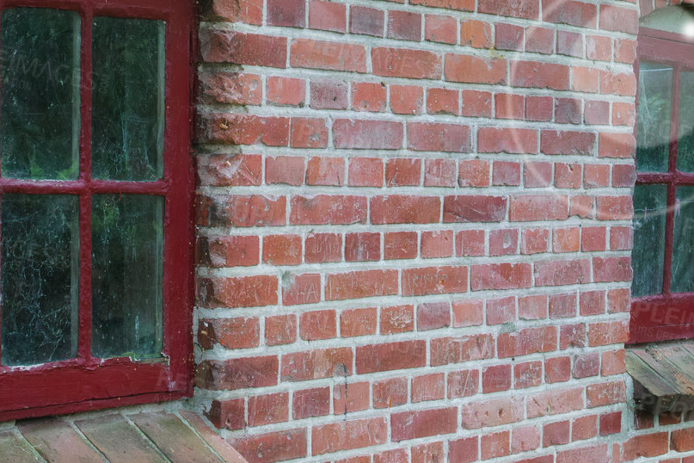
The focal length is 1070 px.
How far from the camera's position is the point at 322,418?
287 centimetres

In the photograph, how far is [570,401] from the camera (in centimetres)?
351

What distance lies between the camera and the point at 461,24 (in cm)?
317

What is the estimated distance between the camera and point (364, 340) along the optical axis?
2.96m

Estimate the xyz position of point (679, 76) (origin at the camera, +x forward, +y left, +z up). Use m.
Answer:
(4.09, -1.25, 0.59)

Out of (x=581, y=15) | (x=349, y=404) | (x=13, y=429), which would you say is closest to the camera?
(x=13, y=429)

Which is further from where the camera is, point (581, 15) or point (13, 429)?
point (581, 15)

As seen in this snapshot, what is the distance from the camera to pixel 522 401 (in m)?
3.37

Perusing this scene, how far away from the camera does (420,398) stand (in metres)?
3.09

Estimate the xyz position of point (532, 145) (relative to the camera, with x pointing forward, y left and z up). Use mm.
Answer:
(3367, -580, 267)

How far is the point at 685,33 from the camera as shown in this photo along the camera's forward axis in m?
4.08

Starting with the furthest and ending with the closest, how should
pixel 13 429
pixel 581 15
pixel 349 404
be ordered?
1. pixel 581 15
2. pixel 349 404
3. pixel 13 429

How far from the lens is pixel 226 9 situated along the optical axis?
2666 millimetres

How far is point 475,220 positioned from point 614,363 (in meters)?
0.83

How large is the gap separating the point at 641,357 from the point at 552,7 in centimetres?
132

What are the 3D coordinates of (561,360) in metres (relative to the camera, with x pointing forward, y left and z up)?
(3.48, -0.69, -0.42)

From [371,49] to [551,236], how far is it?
0.91 metres

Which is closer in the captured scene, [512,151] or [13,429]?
[13,429]

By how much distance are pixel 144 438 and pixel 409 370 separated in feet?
2.76

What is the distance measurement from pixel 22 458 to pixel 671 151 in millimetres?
2729

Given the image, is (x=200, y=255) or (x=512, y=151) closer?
(x=200, y=255)

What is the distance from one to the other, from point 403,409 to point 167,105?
43.1 inches

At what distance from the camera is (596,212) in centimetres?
357
